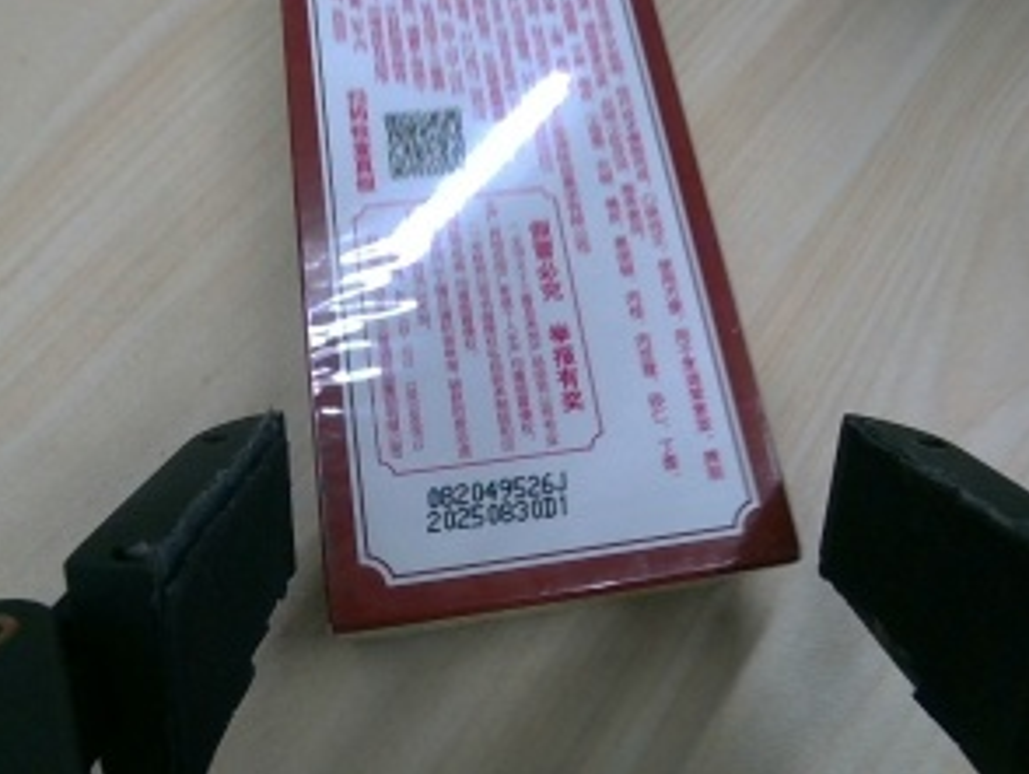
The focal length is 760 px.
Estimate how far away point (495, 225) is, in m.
0.107
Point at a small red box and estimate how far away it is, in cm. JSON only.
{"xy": [547, 460], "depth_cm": 9.8}
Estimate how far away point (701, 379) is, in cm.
10.2
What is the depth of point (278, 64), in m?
0.142
